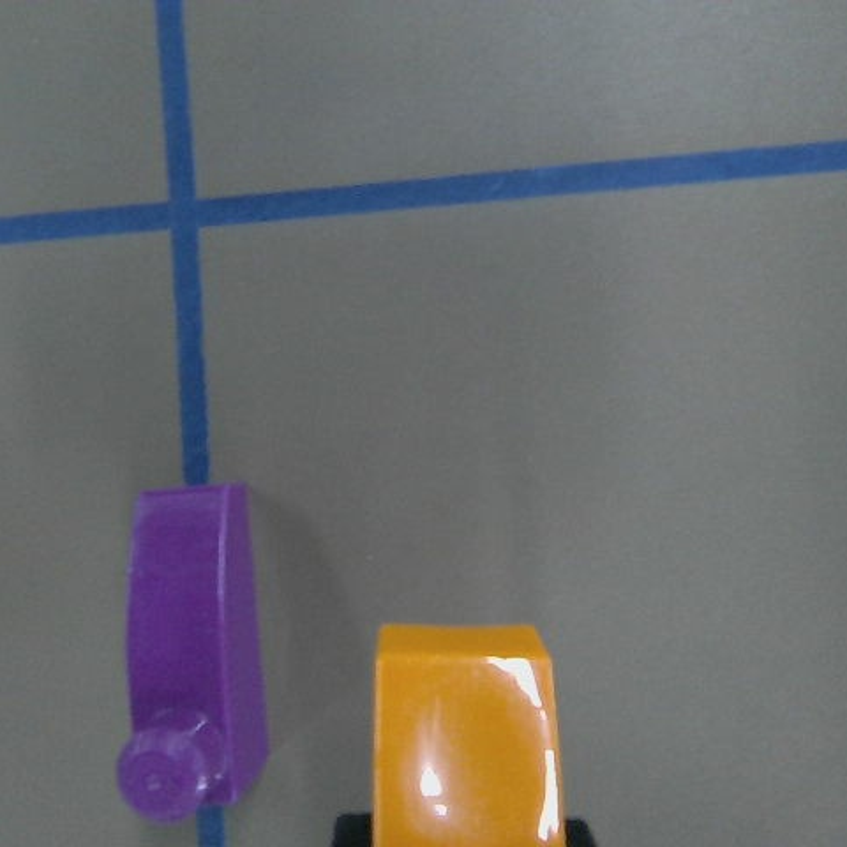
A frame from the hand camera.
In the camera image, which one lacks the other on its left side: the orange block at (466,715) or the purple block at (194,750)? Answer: the purple block
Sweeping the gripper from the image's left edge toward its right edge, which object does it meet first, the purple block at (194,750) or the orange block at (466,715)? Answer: the purple block
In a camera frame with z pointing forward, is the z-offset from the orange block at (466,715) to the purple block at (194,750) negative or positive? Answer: positive
